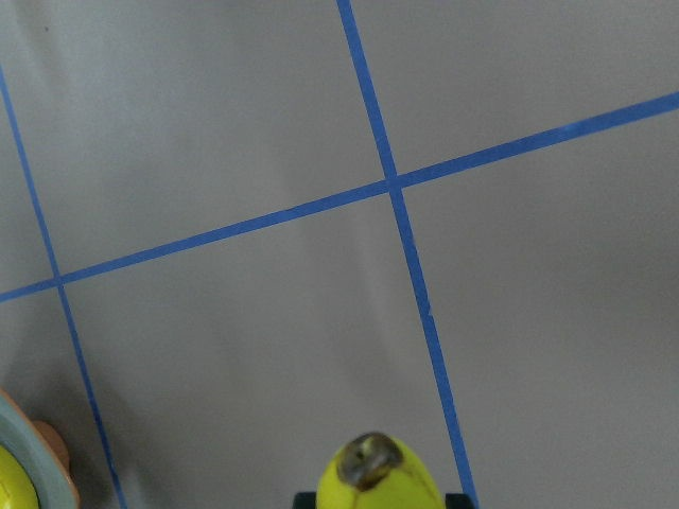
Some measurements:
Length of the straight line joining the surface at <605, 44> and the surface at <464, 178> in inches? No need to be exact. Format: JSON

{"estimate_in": 5}

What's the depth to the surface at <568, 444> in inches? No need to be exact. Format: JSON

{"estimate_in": 14}

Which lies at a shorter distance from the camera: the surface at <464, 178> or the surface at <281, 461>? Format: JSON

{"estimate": "surface at <464, 178>"}

